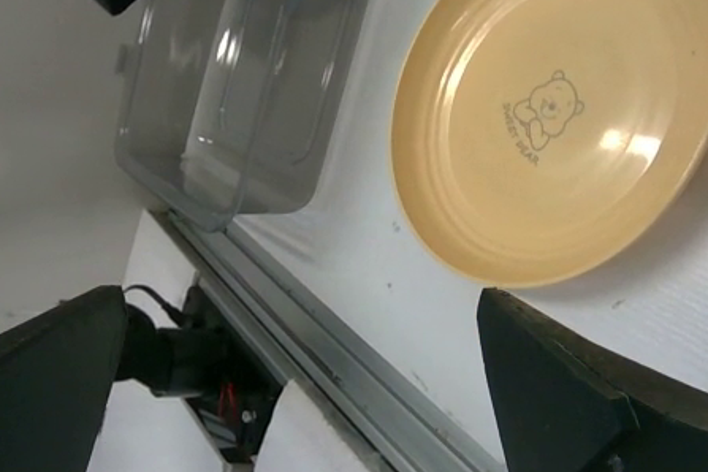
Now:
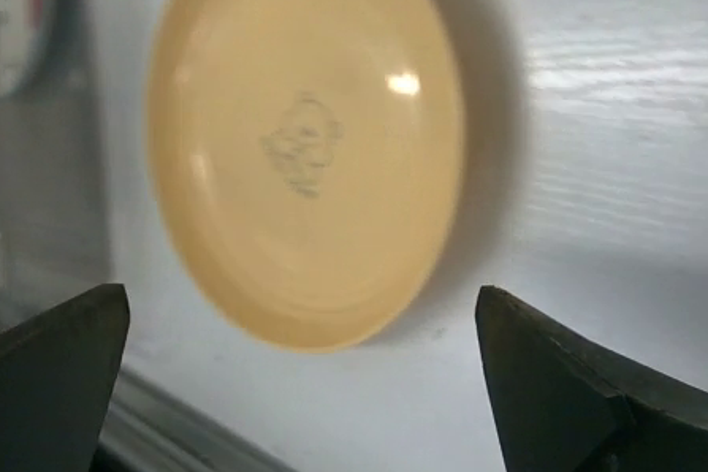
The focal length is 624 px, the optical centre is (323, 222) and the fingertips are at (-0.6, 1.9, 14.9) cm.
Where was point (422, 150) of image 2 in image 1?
[655, 142]
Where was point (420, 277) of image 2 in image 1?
[610, 251]
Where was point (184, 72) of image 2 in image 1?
[453, 31]
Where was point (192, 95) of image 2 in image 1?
[452, 55]
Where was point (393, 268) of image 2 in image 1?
[590, 236]
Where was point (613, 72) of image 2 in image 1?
out of view
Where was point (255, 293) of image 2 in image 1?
[449, 230]
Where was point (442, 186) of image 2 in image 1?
[669, 171]
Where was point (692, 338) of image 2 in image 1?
out of view
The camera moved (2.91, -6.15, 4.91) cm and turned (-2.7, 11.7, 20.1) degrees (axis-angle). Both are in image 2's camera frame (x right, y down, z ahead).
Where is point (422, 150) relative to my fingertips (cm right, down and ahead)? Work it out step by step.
Match in image 1: (655, 142)
Lens distortion: small
Corrected for the turn = (655, 142) rotated by (2.7, -11.7, -20.1) degrees = (462, 38)
Parallax in y = 38 − 150 = -112 px
Pixels from centre = 38 − 222 = -184 px
Depth = (focal length × move down − pixels from centre × move ahead) / parallax = (624 × (-6.15) − (-184) × 4.91) / (-112) = (-3837.6 − (-903.44)) / (-112) = -2934.16 / (-112) = 26.2 cm
Right of the camera = (x − centre x) × depth / focal length = (422 − 323) × 26.2 / 624 = 4.2 cm
Down from the camera = (y − centre y) × depth / focal length = (150 − 222) × 26.2 / 624 = -3.0 cm
From the fingertips = (right, down, depth) − fingertips = (4.2, -3.0, 26.2) − (-0.6, 1.9, 14.9) = (4.8, -4.9, 11.3) cm
Would closing now pinch that exact spot? no
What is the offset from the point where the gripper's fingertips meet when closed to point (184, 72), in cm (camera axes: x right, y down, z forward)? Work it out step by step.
Match in image 1: (453, 31)
Lens distortion: small
Corrected for the turn = (453, 31) rotated by (2.7, -11.7, -20.1) degrees = (249, -10)
Parallax in y = -10 − 72 = -82 px
Pixels from centre = -10 − 222 = -232 px
Depth = (focal length × move down − pixels from centre × move ahead) / parallax = (624 × (-6.15) − (-232) × 4.91) / (-82) = (-3837.6 − (-1139.12)) / (-82) = -2698.48 / (-82) = 32.9 cm
Right of the camera = (x − centre x) × depth / focal length = (184 − 323) × 32.9 / 624 = -7.3 cm
Down from the camera = (y − centre y) × depth / focal length = (72 − 222) × 32.9 / 624 = -7.9 cm
From the fingertips = (right, down, depth) − fingertips = (-7.3, -7.9, 32.9) − (-0.6, 1.9, 14.9) = (-6.7, -9.8, 18.0) cm
Would closing now pinch that exact spot? no
